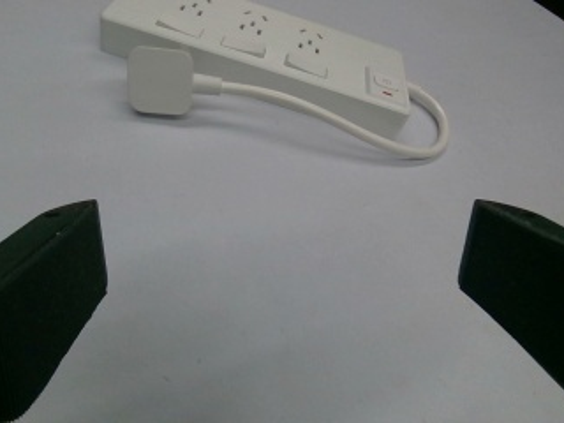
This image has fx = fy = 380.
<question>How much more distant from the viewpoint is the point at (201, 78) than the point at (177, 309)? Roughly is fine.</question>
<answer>Taking the point at (177, 309) as the reference, the point at (201, 78) is farther away by 59 mm.</answer>
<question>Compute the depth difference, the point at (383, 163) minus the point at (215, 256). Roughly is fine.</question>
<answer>Compared with the point at (215, 256), the point at (383, 163) is farther from the lens by 80 mm.</answer>
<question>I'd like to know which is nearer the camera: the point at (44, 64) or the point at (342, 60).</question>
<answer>Between the point at (44, 64) and the point at (342, 60), the one closer to the camera is the point at (44, 64).</answer>
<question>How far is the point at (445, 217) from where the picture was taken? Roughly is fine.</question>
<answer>Seen from the camera, the point at (445, 217) lies at a depth of 247 mm.</answer>
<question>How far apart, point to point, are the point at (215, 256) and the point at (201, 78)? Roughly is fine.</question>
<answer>The distance separating the point at (215, 256) and the point at (201, 78) is roughly 108 mm.</answer>
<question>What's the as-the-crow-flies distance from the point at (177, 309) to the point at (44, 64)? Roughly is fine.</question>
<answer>A string stretched from the point at (177, 309) to the point at (44, 64) would measure 181 mm.</answer>
